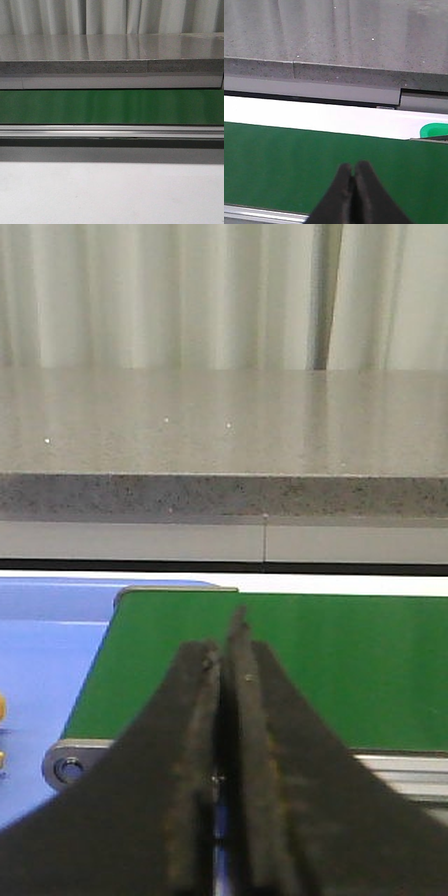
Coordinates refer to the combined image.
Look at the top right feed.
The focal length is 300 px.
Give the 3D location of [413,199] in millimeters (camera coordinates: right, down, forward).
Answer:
(90, 102, 354)

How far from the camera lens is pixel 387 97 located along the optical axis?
632 millimetres

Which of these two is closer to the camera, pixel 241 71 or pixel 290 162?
pixel 290 162

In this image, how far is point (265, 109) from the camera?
25.38 inches

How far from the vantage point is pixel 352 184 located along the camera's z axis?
0.310 ft

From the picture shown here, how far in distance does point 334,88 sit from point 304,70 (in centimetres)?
7.4

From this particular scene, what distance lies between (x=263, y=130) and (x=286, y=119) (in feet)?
0.484

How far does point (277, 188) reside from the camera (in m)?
0.372

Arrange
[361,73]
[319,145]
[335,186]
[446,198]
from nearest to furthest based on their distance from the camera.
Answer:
[335,186] → [446,198] → [319,145] → [361,73]

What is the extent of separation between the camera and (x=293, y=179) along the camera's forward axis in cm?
38.3

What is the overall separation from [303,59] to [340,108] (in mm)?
127

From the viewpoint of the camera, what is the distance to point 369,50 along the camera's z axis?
669 millimetres

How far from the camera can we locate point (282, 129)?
46.9cm

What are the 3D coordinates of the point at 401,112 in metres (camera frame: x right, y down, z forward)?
(0.137, 0.000, 0.630)

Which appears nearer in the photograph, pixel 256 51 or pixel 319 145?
pixel 319 145

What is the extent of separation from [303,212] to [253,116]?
325 millimetres

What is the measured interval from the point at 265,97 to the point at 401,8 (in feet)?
1.848

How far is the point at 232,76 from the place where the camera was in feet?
2.149

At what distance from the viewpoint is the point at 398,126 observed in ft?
1.930

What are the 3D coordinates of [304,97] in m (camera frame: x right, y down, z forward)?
(-0.068, -0.031, 0.666)

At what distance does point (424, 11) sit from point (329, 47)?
43.5cm

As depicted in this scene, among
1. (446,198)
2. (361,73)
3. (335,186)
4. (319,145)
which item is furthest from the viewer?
(361,73)

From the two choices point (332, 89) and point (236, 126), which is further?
point (332, 89)
